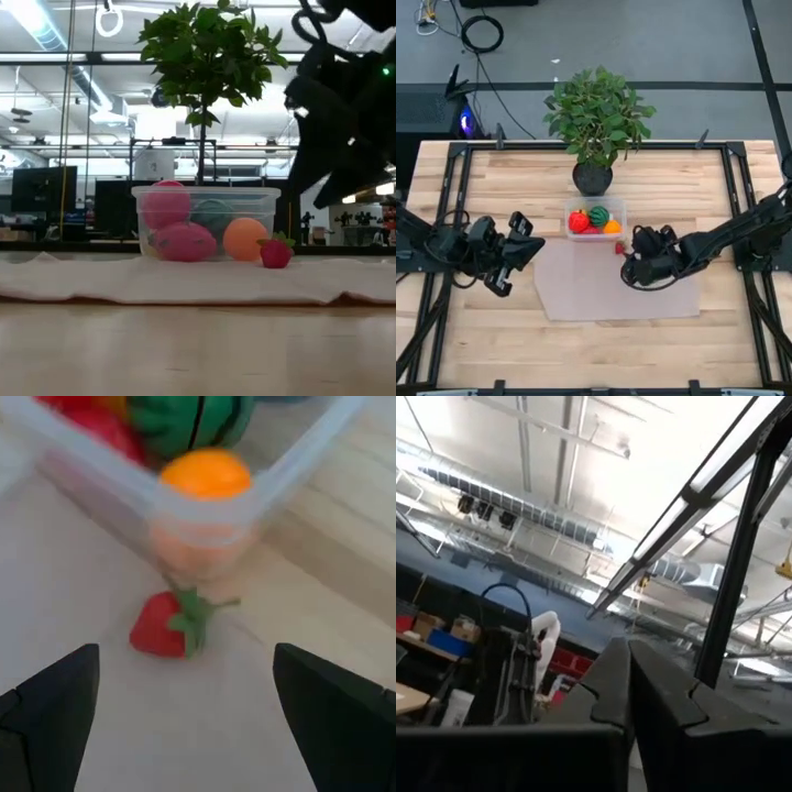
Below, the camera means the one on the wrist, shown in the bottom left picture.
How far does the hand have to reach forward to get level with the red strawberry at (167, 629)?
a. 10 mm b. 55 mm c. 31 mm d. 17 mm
b.
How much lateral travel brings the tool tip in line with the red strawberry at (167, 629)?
left 7 mm
